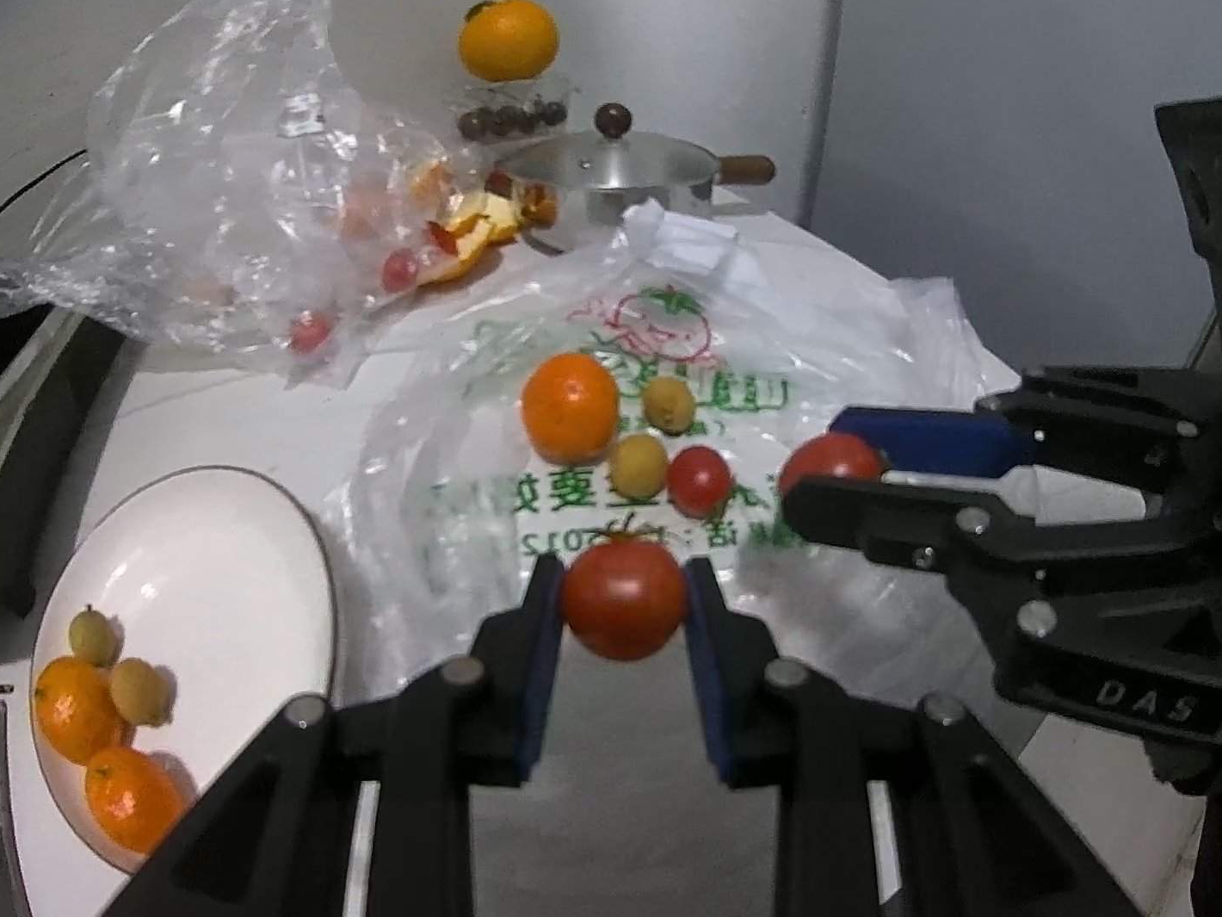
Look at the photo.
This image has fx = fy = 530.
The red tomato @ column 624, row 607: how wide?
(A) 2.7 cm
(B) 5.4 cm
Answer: (A) 2.7 cm
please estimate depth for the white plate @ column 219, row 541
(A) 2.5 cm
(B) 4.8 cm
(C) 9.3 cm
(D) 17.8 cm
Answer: (D) 17.8 cm
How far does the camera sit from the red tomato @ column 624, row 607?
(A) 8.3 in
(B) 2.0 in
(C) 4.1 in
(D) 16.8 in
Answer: (C) 4.1 in
